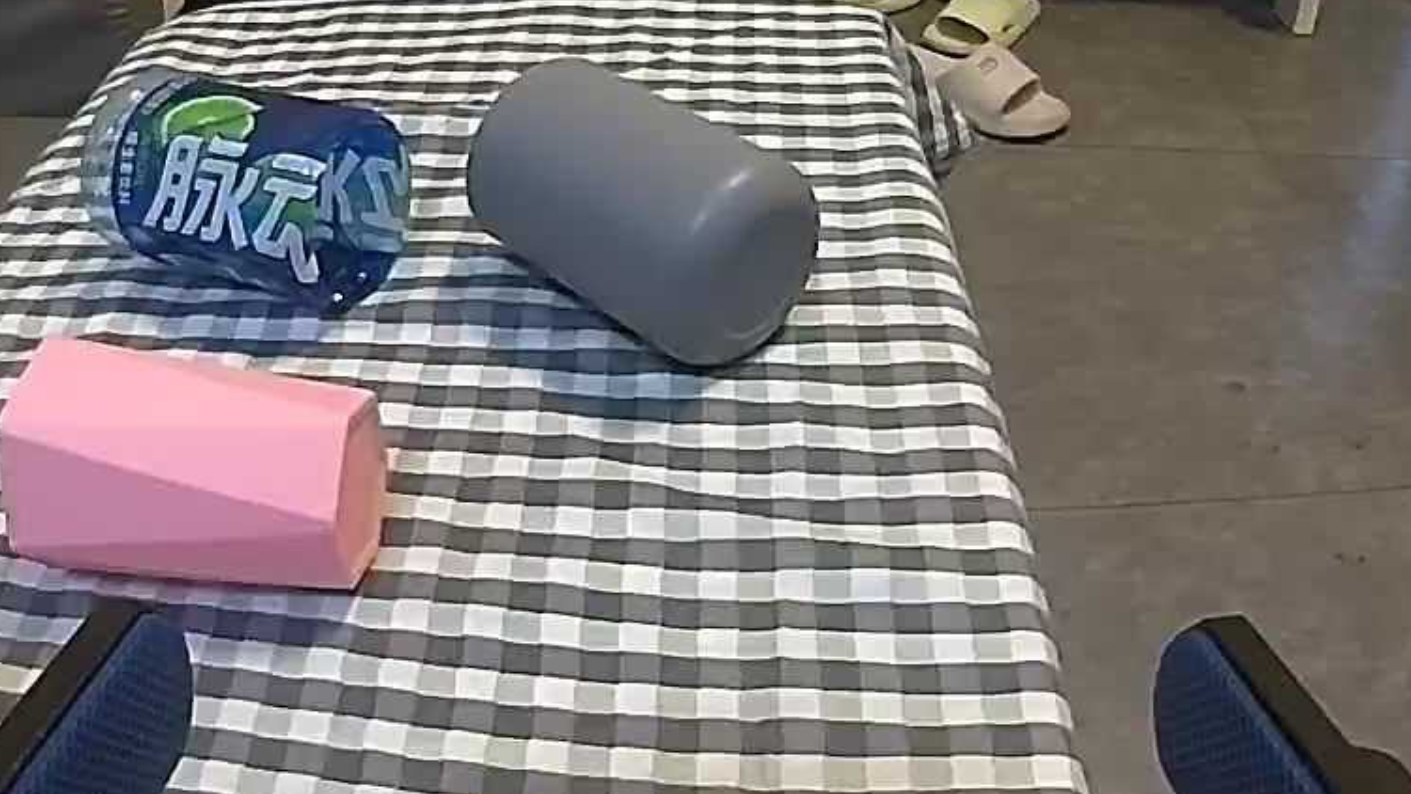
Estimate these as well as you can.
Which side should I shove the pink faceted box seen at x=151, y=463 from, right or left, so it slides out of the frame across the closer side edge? right
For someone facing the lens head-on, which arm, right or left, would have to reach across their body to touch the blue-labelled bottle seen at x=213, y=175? left
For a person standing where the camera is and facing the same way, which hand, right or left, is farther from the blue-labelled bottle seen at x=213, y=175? right
